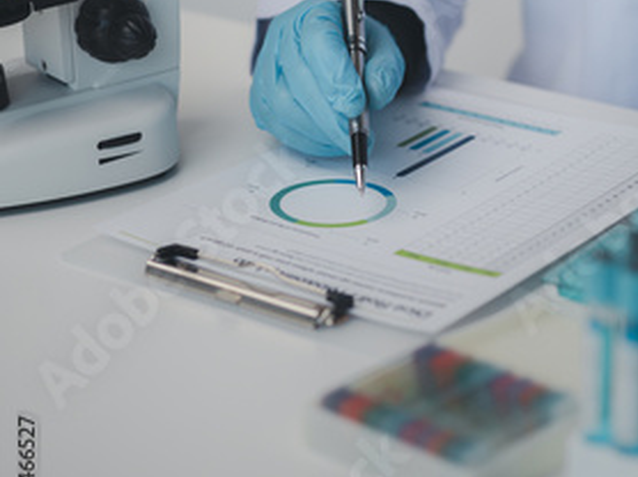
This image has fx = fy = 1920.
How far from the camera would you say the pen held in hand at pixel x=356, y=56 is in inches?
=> around 43.0 inches
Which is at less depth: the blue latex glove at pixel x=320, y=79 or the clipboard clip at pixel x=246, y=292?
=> the clipboard clip
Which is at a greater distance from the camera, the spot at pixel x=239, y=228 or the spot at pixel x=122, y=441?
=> the spot at pixel x=239, y=228
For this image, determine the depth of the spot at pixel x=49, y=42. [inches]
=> around 42.8 inches
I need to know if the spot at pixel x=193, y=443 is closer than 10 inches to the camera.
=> no
